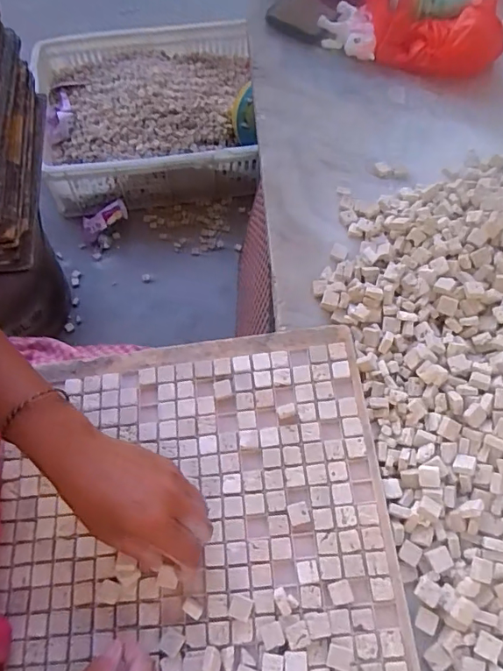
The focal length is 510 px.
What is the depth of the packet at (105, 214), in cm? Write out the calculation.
Edge pixels: (83, 229), (126, 207)
Actual size ≈ 10.4 cm
Size in the image = √((126 - 83)² + (229 - 207)²) = 48 px
Depth = focal length × actual size / size in the image = 510 × 10.4 / 48 = 110.5 cm
